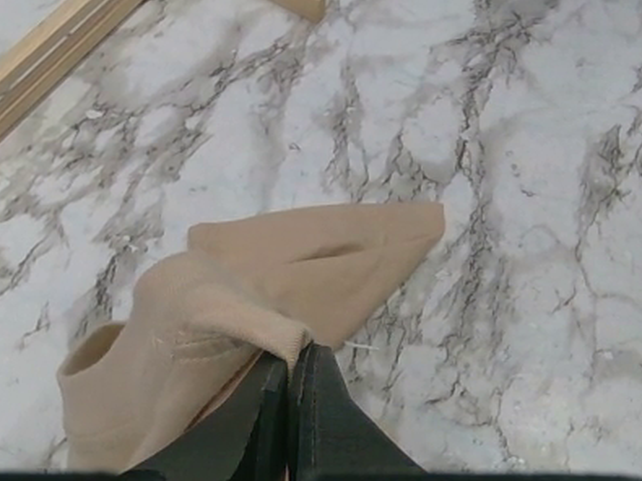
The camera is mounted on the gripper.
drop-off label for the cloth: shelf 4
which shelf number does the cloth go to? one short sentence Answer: The cloth goes to shelf 4.
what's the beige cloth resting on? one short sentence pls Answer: The beige cloth is resting on a white tabletop.
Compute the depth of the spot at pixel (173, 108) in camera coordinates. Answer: 49.2 cm
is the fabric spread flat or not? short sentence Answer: No, the fabric is folded and bunched up.
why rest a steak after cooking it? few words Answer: So it keeps its juices
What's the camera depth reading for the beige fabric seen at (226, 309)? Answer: 14.4 cm
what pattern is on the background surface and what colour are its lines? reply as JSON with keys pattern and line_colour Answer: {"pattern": "marble veining", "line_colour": "grey"}
